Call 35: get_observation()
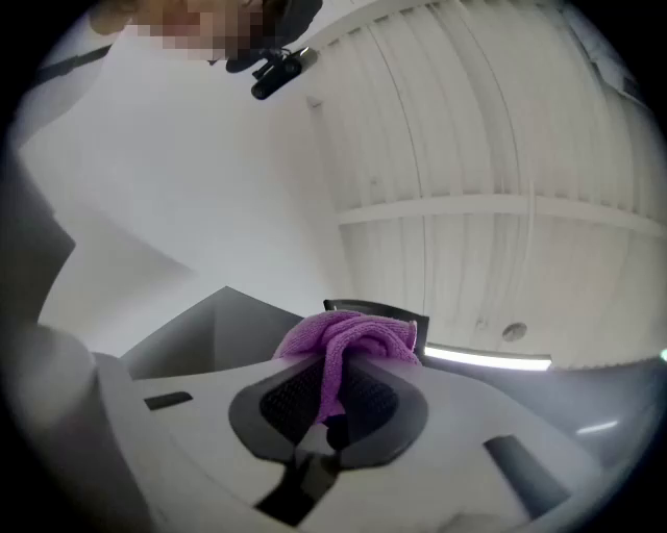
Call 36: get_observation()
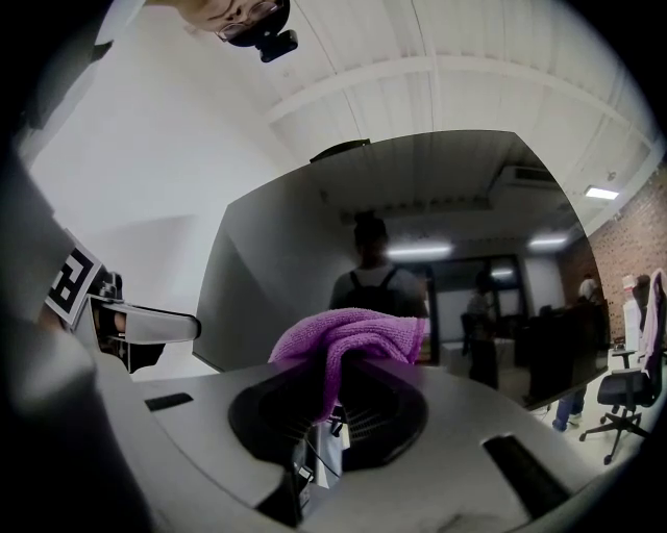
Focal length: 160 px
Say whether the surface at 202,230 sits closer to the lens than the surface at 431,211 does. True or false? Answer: False.
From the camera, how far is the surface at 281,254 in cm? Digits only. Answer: 37.4
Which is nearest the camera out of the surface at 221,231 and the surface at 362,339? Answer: surface at 362,339
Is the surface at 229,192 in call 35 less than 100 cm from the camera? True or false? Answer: True.
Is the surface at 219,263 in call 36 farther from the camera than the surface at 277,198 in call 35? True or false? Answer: False.
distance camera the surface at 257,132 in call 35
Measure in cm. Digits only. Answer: 70.5
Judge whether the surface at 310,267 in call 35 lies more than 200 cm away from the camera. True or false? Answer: False.
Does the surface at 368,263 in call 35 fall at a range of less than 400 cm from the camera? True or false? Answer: True.
